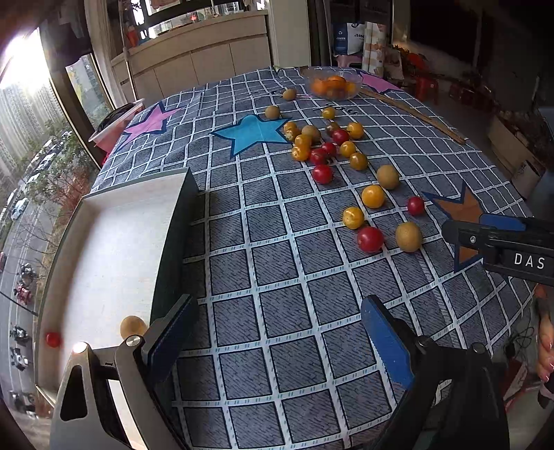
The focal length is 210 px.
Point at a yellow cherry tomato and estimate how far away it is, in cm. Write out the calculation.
Position in the image: (353, 216)
Edge pixels: (353, 206), (353, 229)
Apparent size = 229 - 206 = 23 px
True size ≈ 2.0 cm
Depth = focal length * true size / apparent size = 210 * 2.0 / 23 = 18.3 cm
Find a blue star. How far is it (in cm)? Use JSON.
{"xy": [251, 130], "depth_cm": 30.7}
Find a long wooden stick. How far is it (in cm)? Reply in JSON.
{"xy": [370, 92], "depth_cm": 37.5}
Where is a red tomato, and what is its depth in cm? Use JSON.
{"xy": [370, 238], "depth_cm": 16.5}
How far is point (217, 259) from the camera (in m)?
0.185
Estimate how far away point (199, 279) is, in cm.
17.7
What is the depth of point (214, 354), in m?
0.140
